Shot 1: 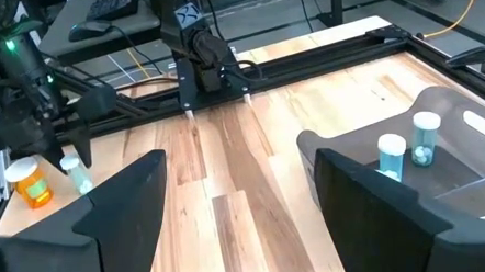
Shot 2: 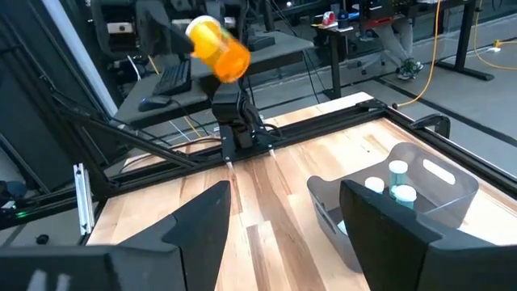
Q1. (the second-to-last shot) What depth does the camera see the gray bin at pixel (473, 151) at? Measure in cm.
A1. 38.8 cm

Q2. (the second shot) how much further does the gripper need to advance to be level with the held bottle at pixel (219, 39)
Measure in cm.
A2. 18.5 cm

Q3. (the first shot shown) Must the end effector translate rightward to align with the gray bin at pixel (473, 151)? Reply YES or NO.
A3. YES

